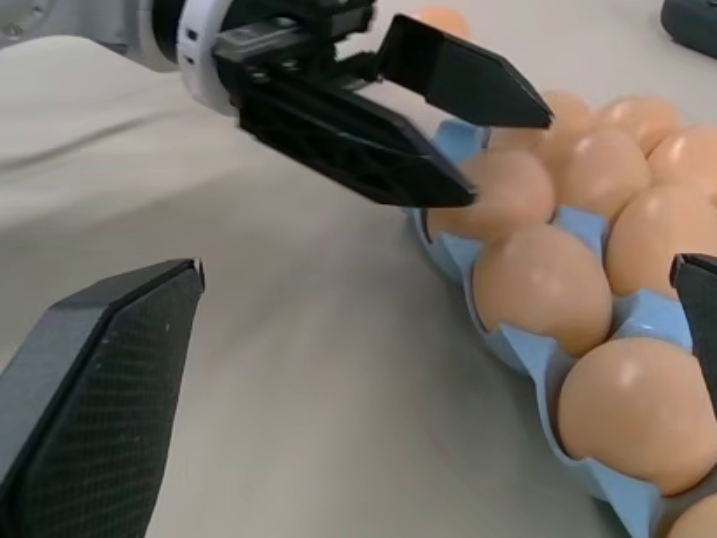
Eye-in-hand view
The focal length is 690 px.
[request] Which is further off, the point at (62, 238) or the point at (674, 212)? Reply in plain English.
[reply] the point at (62, 238)
[request] How far from the camera would you say the point at (494, 63) is? Reply in plain English.
[reply] Somewhere near 258mm.
[request] What is the distance between the camera and the point at (605, 413)? Reply in plain English.
[reply] I'd estimate 185mm.
